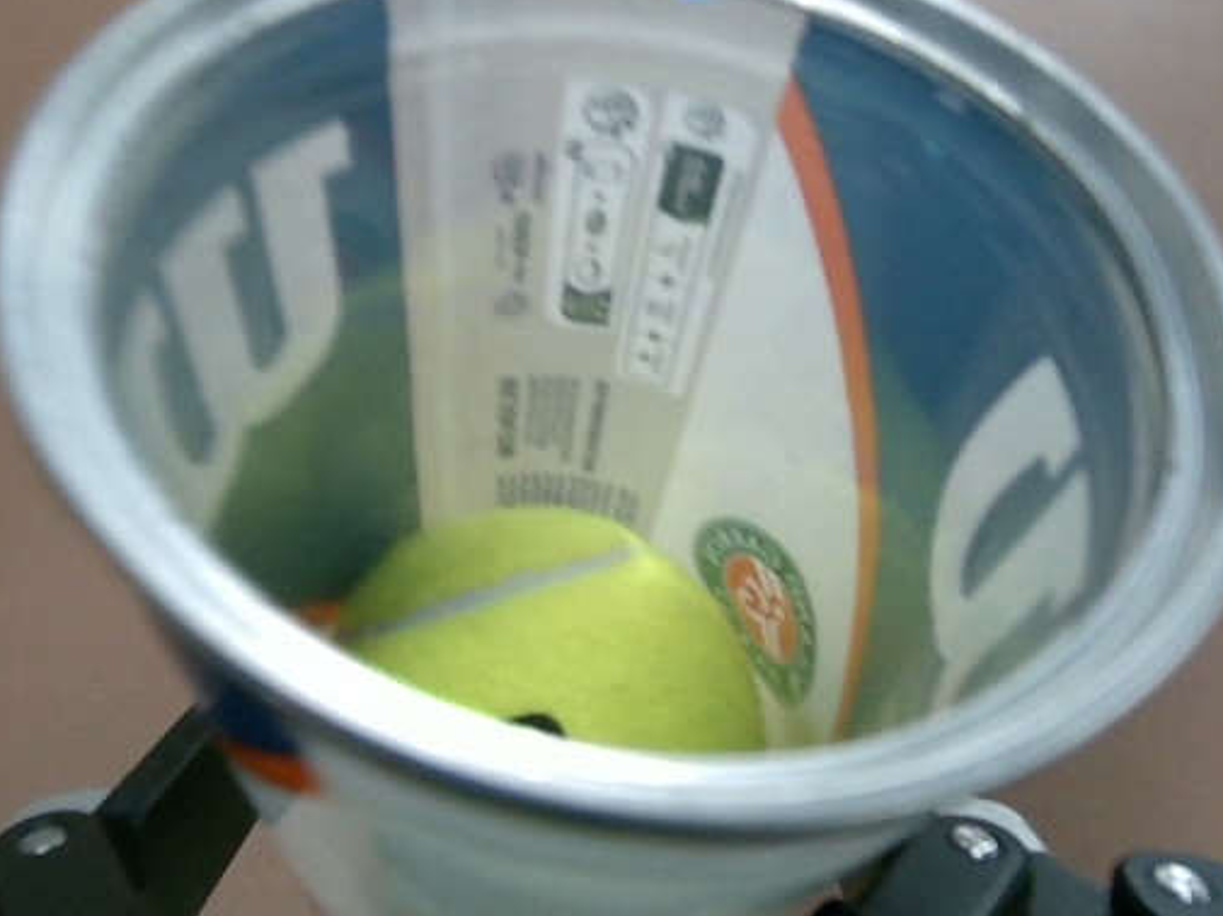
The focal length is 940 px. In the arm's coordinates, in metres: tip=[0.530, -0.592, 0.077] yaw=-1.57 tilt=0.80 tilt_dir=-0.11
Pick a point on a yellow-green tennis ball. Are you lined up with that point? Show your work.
Yellow-green tennis ball: at (555, 628)
Where the gripper would land if it went straight down: (522, 853)
Gap right in the image ~ 0.002 m
Gap up in the image ~ 0.024 m
Image right, in the arm's axes = (cos(yaw), sin(yaw)) = (cos(-1.57), sin(-1.57)) = (0.001, -1.000)
Image up, in the arm's axes = (-sin(yaw), cos(yaw)) = (1.000, 0.001)
Move = gap right * image right + gap up * image up = 0.002 * (0.001, -1.000) + 0.024 * (1.000, 0.001) = (0.024, -0.002) m
Target = tip + move = (0.530, -0.592) + (0.024, -0.002) = (0.554, -0.594) m
Distance to move = sqrt(0.024**2 + (-0.002)**2) = 0.024 m
Lined up (within 0.02 m)? 0.024 >= 0.02, so no
